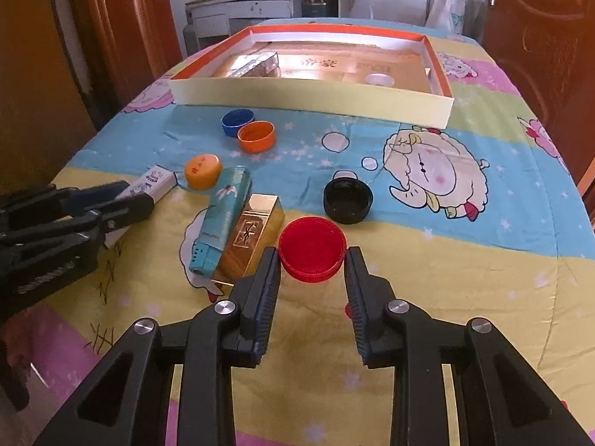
> Does the red cap or the tray sit farther from the camera?
1) the red cap
2) the tray
2
> I need the width of the red cap.
1) 30 mm
2) 53 mm
1
